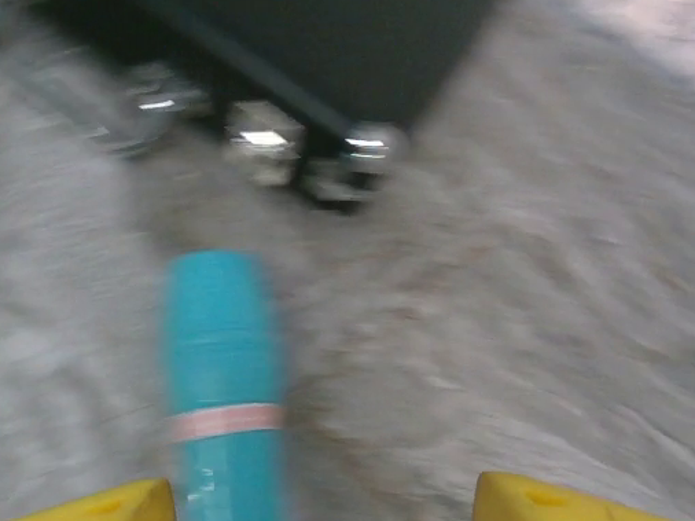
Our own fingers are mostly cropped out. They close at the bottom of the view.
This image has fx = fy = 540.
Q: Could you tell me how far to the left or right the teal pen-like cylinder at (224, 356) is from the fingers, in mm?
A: 34 millimetres left
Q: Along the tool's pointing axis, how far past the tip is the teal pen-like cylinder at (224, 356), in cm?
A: About 9.3 centimetres
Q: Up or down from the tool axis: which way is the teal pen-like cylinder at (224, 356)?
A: Down
